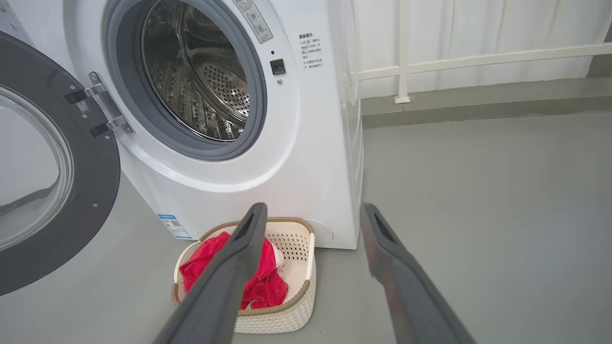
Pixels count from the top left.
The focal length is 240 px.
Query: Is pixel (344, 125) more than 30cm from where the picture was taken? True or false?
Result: True
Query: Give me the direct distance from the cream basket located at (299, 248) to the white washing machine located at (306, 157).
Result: 27.0cm
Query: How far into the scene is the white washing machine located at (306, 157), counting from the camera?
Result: 47.4cm
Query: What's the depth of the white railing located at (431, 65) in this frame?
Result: 113.9cm
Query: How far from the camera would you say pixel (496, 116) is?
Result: 105.1cm
